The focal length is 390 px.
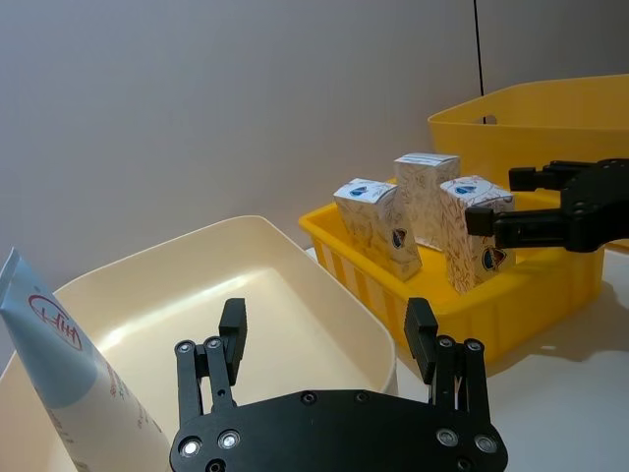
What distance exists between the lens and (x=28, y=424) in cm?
28.8

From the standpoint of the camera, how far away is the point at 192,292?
18.46 inches

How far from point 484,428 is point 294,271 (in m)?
0.285

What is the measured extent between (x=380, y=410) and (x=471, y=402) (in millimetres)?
38

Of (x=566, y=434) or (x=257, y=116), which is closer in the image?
(x=566, y=434)

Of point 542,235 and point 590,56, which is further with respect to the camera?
point 590,56

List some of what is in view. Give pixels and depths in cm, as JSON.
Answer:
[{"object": "pale blue tube", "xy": [59, 364], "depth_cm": 17.9}]

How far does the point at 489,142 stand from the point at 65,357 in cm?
43.0

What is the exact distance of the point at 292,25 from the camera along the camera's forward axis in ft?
1.431

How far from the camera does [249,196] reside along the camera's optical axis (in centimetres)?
47.8

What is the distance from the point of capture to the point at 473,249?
0.297 metres

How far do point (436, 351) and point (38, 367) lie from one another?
175mm

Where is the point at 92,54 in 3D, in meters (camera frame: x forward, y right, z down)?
(0.372, -0.215, -0.178)

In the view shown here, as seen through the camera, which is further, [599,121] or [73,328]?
[599,121]

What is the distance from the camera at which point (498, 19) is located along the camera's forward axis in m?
0.543

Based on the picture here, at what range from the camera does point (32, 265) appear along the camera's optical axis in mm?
409

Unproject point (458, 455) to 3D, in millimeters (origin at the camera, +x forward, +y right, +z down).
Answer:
(107, 41, 61)

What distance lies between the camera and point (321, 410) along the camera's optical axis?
120 millimetres
